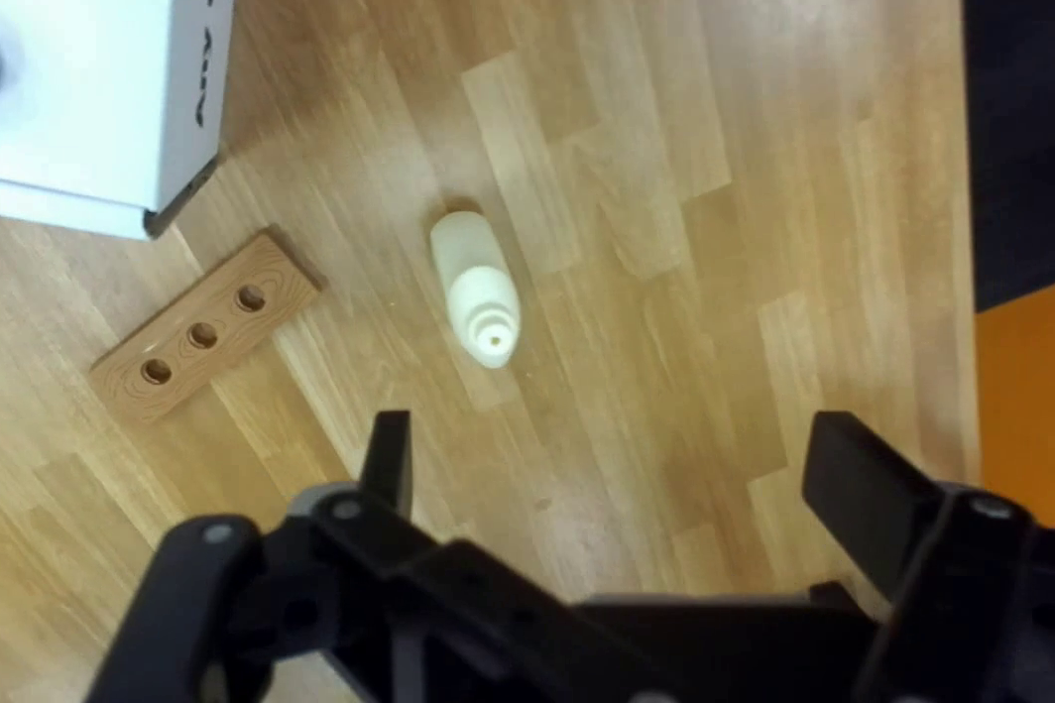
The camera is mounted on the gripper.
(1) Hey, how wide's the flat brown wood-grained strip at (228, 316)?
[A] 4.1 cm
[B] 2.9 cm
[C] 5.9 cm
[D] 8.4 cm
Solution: [A]
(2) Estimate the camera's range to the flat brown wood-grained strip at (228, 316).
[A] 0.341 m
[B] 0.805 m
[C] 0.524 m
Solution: [A]
